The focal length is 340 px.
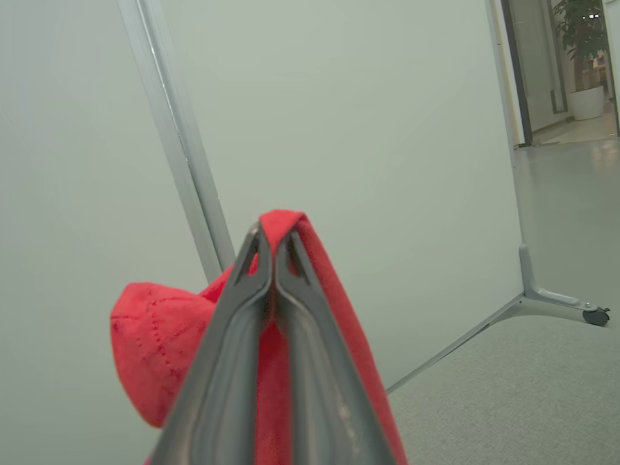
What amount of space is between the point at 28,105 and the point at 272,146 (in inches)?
16.01

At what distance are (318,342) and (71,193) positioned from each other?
55.5 centimetres

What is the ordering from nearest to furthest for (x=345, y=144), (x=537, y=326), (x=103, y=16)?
1. (x=103, y=16)
2. (x=537, y=326)
3. (x=345, y=144)

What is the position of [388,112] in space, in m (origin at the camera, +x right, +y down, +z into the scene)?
(0.181, -0.280, 0.813)

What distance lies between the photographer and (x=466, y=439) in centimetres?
39.7

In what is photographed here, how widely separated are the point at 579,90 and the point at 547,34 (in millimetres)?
638

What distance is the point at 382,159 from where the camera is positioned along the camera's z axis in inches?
32.24

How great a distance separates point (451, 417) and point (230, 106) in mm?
574

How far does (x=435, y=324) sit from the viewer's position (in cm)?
98.4

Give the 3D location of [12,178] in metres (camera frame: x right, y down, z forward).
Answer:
(-0.432, -0.078, 0.432)

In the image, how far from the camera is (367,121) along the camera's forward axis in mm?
783

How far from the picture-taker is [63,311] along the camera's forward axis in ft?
1.600

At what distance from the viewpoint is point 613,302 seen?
1.201 metres

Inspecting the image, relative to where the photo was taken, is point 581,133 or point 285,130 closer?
point 285,130

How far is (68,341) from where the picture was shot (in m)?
0.496

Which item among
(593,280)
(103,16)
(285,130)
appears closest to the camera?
(103,16)

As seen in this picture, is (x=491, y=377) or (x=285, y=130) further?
(x=285, y=130)

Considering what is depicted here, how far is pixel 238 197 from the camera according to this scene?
2.074 feet

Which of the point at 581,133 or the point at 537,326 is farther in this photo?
the point at 581,133

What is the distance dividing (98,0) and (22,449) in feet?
2.365

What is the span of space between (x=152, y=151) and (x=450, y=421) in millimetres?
563

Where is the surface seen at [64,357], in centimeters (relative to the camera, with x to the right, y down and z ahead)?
(-38.7, 20.2, 49.6)

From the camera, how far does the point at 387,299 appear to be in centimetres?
87.4
